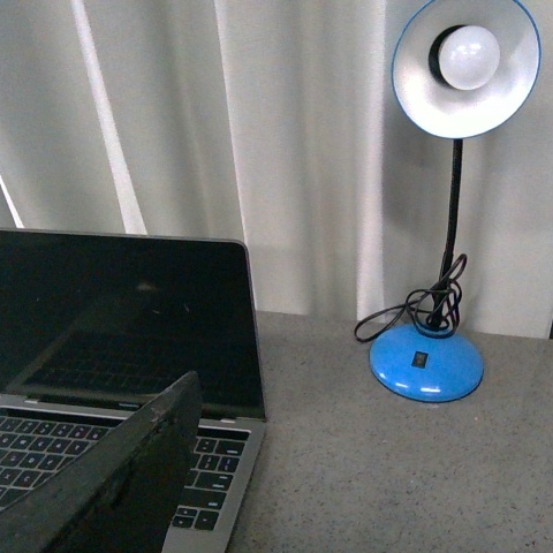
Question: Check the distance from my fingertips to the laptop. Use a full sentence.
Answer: The separation between the fingertips and the laptop measures 43.7 cm.

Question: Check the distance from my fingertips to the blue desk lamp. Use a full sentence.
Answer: The separation between the fingertips and the blue desk lamp measures 34.5 cm.

